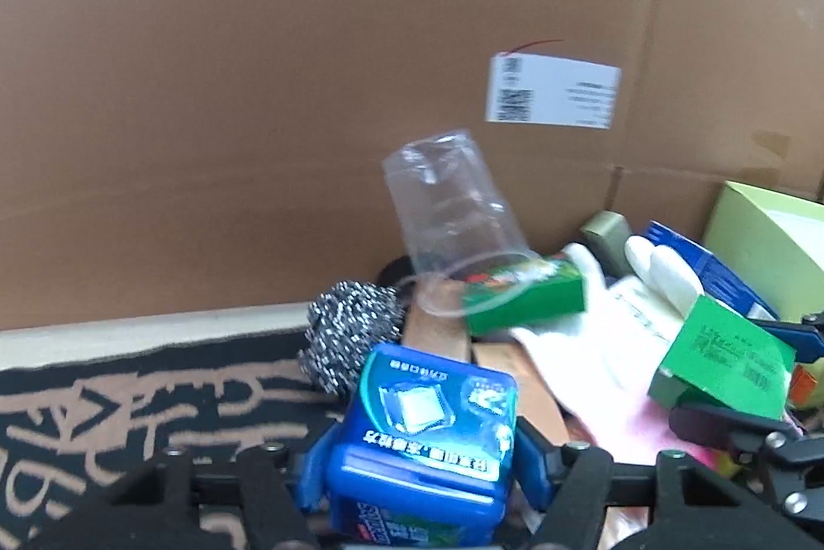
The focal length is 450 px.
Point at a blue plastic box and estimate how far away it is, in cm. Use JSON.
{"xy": [426, 439], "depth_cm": 11.8}
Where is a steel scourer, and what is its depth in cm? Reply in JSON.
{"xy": [353, 331], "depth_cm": 20.3}
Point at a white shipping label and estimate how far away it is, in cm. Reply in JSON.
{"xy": [553, 92], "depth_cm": 23.2}
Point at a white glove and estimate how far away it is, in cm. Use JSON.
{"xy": [616, 314], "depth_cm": 21.9}
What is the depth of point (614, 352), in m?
0.203
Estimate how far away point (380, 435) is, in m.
0.118
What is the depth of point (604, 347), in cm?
20.6
